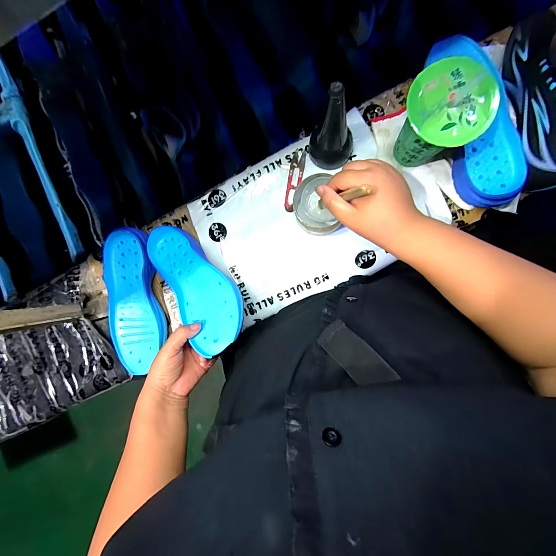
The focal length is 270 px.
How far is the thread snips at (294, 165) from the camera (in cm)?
45.0
